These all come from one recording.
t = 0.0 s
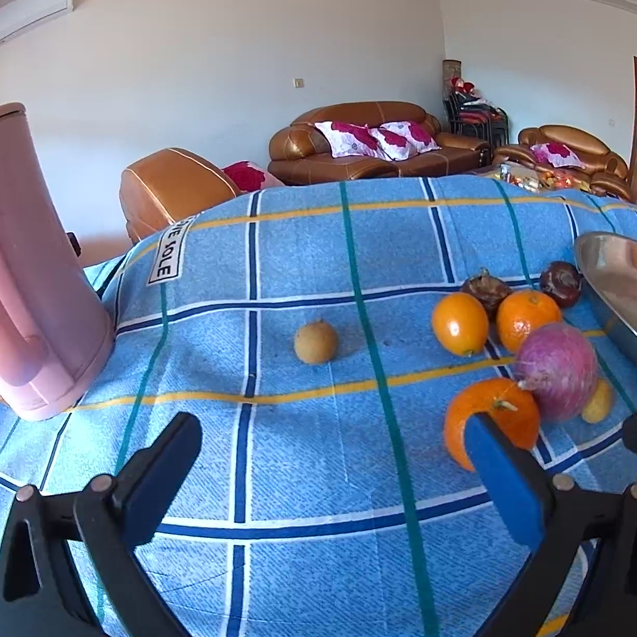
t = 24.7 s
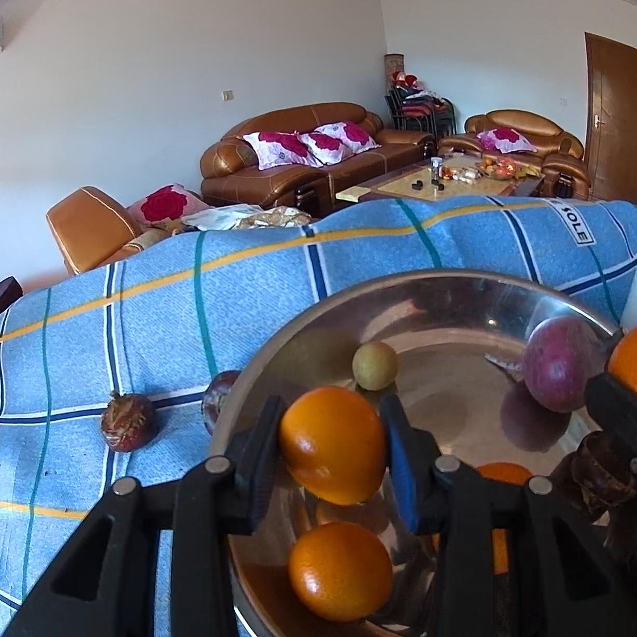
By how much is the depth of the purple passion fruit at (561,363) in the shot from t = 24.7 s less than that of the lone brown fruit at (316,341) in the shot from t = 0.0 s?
6.3 cm.
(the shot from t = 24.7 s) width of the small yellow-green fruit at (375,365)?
Roughly 2.6 cm.
